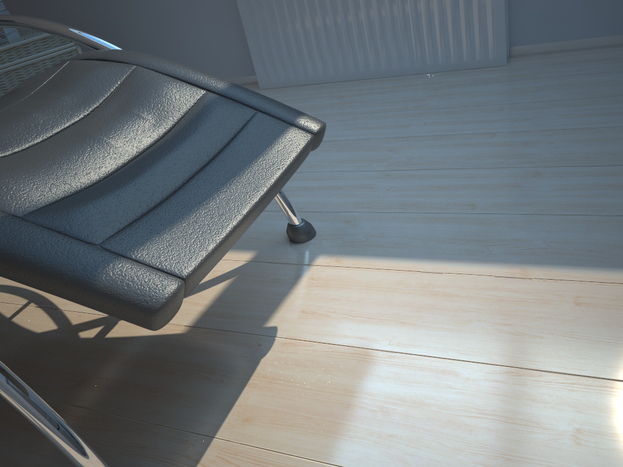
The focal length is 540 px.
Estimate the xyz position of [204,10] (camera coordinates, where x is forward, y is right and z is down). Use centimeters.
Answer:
(278, -55, -115)

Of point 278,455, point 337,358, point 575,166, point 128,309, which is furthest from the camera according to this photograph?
point 575,166

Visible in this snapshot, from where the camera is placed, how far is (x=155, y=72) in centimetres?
118

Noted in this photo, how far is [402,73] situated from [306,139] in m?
1.54

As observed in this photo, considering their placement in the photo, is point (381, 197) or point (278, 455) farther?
point (381, 197)

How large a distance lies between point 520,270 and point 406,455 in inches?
19.6

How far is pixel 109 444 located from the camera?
963 mm

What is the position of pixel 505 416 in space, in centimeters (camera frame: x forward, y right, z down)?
(84, 30, 28)

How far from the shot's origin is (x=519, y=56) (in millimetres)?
2324

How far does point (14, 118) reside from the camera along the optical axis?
101 centimetres

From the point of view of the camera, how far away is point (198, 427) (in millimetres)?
952

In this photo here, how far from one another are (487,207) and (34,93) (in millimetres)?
1079

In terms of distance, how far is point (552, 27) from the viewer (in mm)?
2230

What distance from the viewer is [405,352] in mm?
999

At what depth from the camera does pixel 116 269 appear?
0.71m

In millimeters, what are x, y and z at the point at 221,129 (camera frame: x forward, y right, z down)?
(1049, -176, -202)

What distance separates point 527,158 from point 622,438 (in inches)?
36.8

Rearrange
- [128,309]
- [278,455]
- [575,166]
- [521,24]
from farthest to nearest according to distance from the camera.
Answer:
[521,24] → [575,166] → [278,455] → [128,309]

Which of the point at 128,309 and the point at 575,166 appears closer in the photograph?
the point at 128,309

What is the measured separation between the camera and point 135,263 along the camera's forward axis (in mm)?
728

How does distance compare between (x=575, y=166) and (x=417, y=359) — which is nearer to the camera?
(x=417, y=359)

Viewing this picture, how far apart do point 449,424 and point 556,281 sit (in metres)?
0.41

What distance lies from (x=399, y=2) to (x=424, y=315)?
1.67 meters
